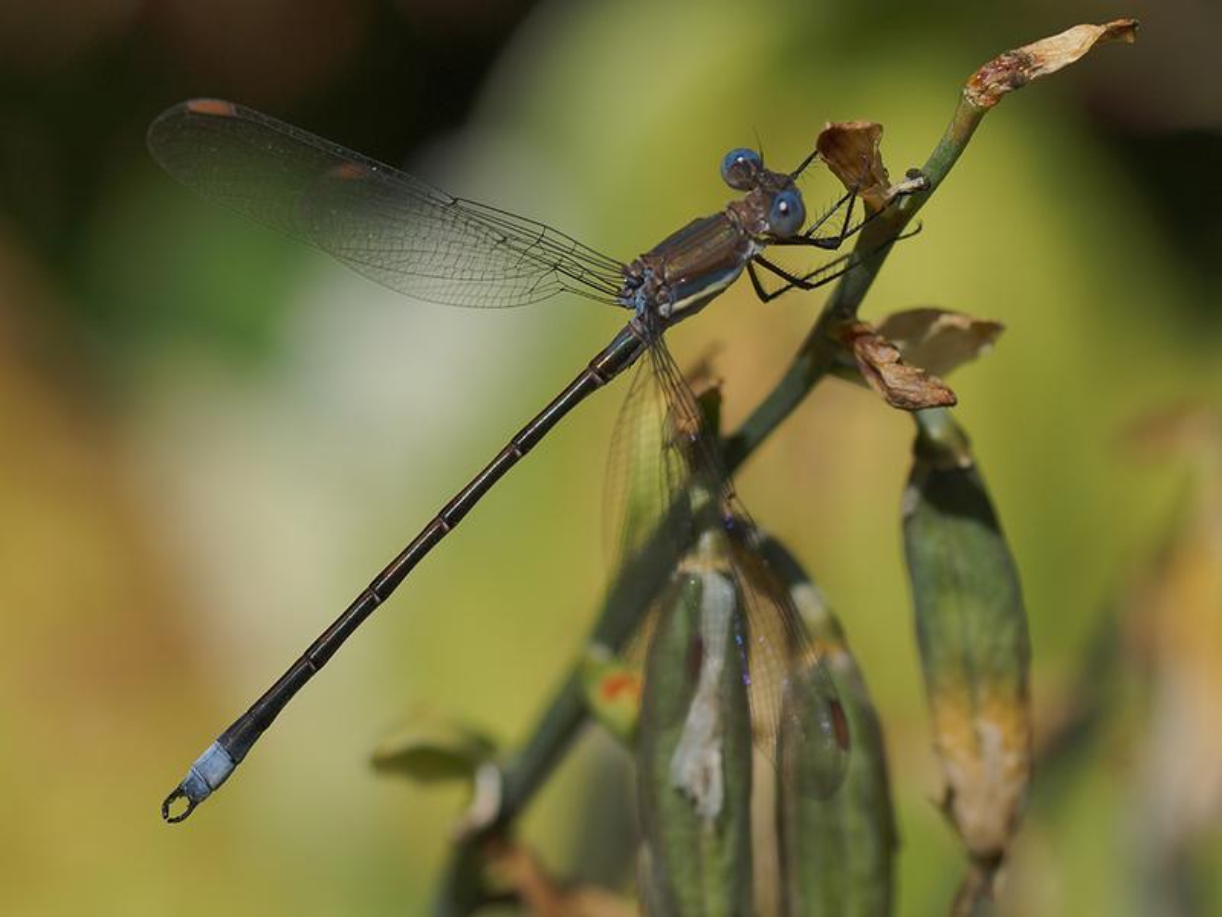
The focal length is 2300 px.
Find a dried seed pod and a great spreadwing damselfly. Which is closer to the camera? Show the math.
Dried seed pod: pixel (967, 641), depth ≈ 12.5 cm
Great spreadwing damselfly: pixel (472, 277), depth ≈ 16.8 cm
Depths: 12.5 < 16.8
Answer: dried seed pod
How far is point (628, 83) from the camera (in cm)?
21.1
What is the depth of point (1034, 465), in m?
0.19
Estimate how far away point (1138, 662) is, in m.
0.17
